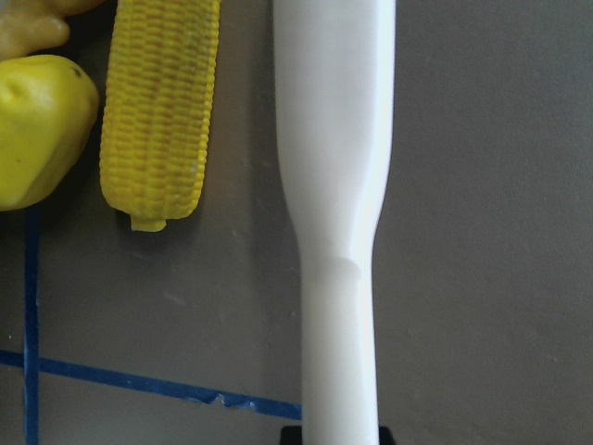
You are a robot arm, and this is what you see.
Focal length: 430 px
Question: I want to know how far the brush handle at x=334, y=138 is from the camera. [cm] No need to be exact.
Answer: Close to 13 cm.

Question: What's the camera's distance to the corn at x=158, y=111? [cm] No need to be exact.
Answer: It's roughly 21 cm from the lens.

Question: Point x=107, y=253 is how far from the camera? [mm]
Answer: I'd estimate 261 mm.

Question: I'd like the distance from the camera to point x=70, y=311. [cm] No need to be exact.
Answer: I'd estimate 27 cm.

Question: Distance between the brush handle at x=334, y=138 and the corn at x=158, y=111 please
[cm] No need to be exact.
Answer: Around 12 cm.

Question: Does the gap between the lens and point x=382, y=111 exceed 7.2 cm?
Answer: Yes.

